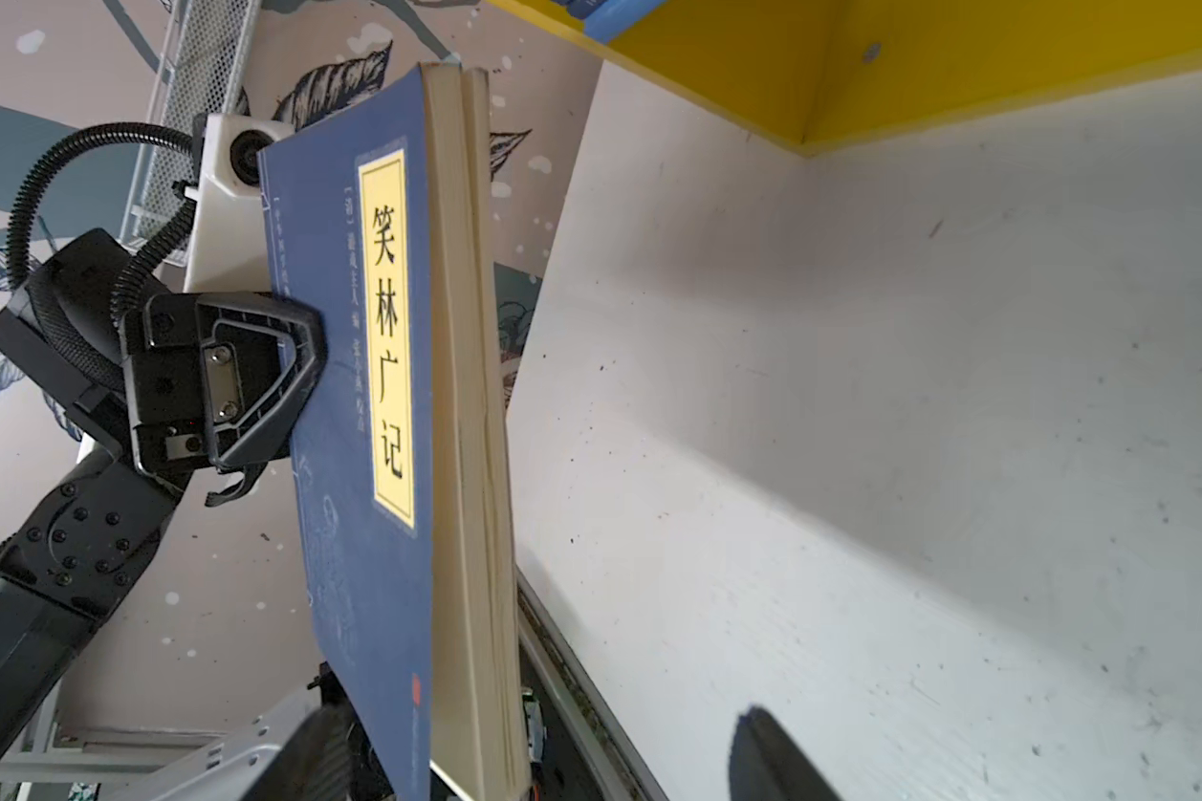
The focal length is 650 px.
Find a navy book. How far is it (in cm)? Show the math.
Location: (347, 175)
Endpoints: (342, 111), (383, 764)
Span in the image = √((383 − 342)² + (764 − 111)²) = 654 px
Real span ≈ 18.6 cm
Distance from the camera = focal length × real span ÷ span in the image = 650 × 18.6 ÷ 654 = 18.5 cm
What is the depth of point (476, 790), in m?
0.178
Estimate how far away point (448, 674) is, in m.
0.179
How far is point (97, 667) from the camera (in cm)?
65.8
